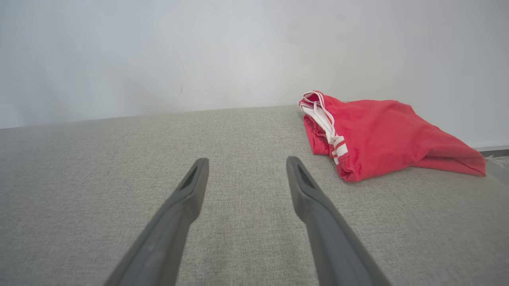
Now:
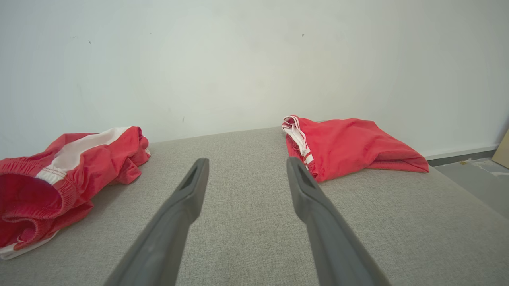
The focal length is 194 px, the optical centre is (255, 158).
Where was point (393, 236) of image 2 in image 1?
[457, 268]
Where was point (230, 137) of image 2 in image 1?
[235, 114]
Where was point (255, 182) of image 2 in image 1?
[266, 175]
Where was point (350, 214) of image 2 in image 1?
[398, 231]
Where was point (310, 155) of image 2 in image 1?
[343, 144]
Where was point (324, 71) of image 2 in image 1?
[350, 42]
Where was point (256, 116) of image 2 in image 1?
[265, 92]
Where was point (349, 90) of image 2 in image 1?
[376, 68]
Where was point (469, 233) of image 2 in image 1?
out of view
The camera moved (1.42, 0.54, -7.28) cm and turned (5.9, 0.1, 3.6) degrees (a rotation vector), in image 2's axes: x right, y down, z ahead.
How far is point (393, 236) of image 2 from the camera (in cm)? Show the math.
Same point in image 1: (457, 268)
Lens distortion: too large to triangulate
Depth by eye: about 20.7 cm
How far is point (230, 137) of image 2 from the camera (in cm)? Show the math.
Same point in image 1: (235, 114)
Lens distortion: small
Without the rotation = (235, 114) rotated by (-5.9, -0.1, -3.6) degrees = (233, 136)
Parallax in x = 233 - 230 = 3 px, too small to triangulate
Depth by eye: about 45.2 cm
